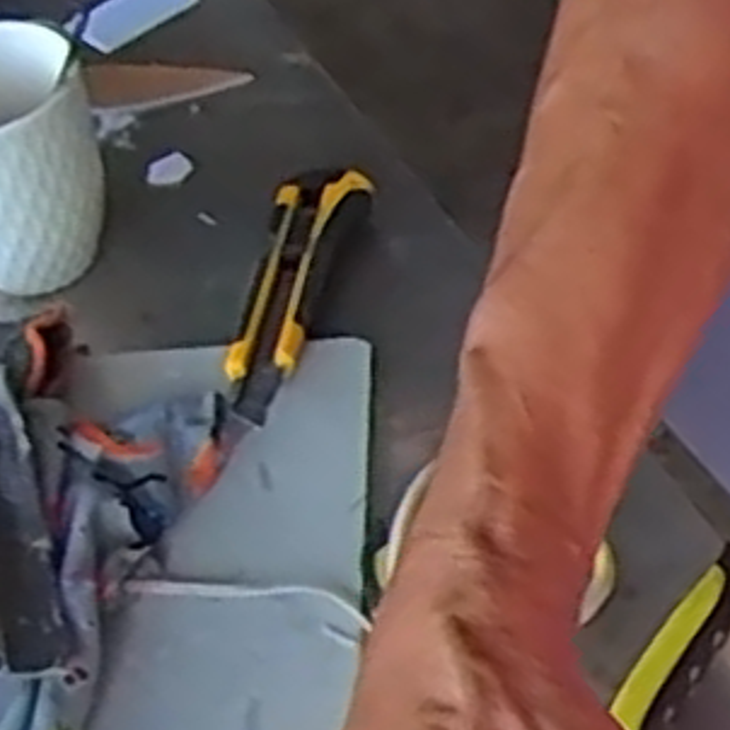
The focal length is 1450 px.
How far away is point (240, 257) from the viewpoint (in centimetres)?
65.6

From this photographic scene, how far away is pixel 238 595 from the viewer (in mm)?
536

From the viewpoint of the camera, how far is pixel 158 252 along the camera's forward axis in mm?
675

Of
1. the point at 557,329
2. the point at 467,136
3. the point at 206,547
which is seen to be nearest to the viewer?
the point at 557,329

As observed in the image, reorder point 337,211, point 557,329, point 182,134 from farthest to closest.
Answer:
point 182,134 > point 337,211 > point 557,329

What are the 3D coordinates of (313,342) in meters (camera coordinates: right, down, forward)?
(-0.022, -0.010, 0.612)

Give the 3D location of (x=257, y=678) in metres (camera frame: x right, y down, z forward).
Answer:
(-0.037, 0.109, 0.515)

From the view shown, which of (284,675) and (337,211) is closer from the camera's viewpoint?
(284,675)

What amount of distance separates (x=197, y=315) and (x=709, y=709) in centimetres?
28.3

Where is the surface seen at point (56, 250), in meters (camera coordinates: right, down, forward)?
(-0.134, -0.050, 0.637)

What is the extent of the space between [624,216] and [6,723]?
0.280 metres

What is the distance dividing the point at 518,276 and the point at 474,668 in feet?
0.303

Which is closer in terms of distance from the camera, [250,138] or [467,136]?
[250,138]

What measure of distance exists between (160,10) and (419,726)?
616mm

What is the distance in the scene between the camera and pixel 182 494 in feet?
1.830

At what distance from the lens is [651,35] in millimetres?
344

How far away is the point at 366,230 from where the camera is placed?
2.175 ft

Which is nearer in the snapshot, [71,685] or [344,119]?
[71,685]

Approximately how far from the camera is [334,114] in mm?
713

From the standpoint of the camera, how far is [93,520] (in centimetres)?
53.0

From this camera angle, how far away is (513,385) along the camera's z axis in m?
0.319

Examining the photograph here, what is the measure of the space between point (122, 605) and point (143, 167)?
0.266 metres

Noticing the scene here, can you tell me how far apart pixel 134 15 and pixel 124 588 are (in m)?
0.396
